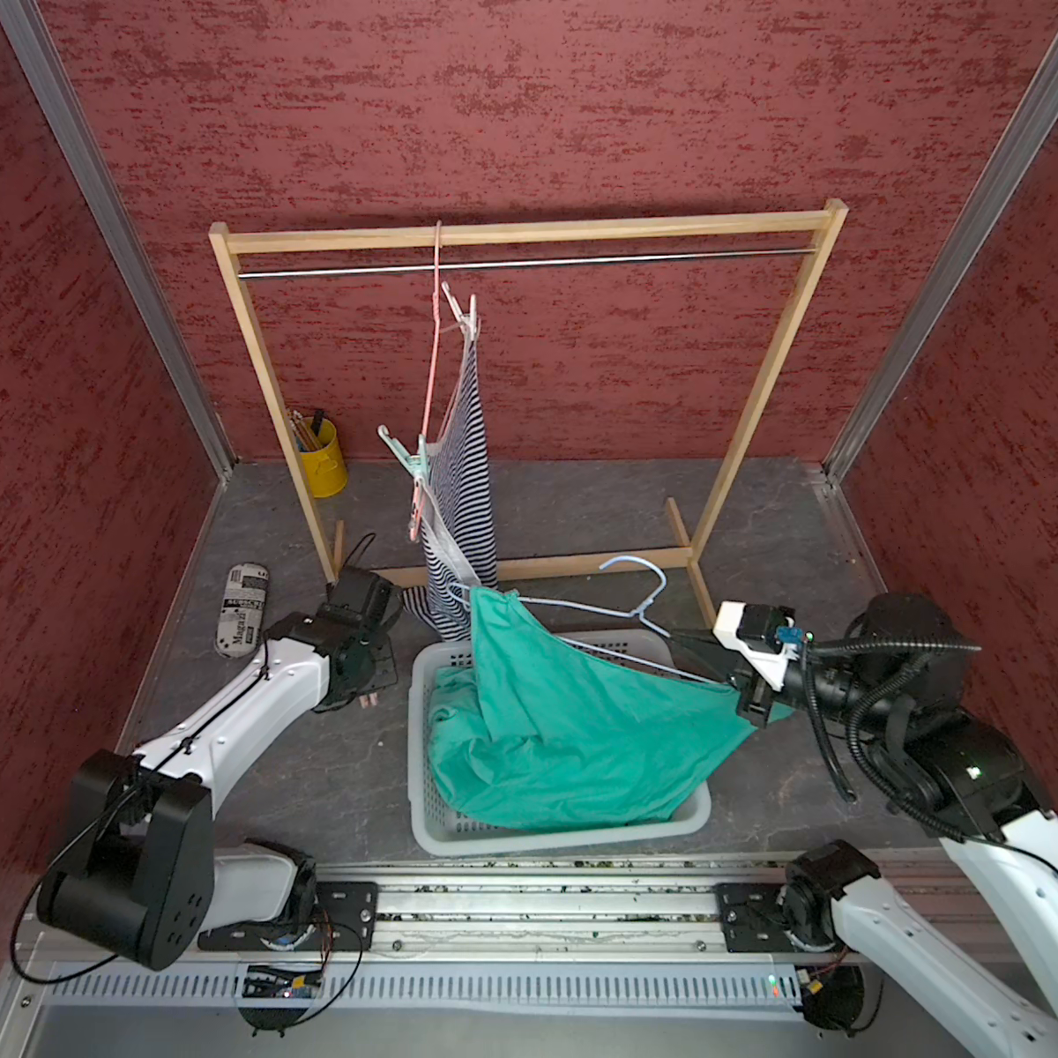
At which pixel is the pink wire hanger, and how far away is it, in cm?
(414, 515), 59.2 cm
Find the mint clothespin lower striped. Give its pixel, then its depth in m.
(418, 465), 0.607 m
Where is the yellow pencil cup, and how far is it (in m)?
(326, 477), 1.133 m
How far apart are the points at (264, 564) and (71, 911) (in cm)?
68.9
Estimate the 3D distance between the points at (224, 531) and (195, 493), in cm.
10.4
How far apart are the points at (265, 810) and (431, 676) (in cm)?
27.3
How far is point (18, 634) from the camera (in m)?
0.738
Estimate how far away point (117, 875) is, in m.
0.434
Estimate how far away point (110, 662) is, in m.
0.908
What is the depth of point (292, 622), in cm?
63.2
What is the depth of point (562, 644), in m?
0.707
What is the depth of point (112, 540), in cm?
91.4
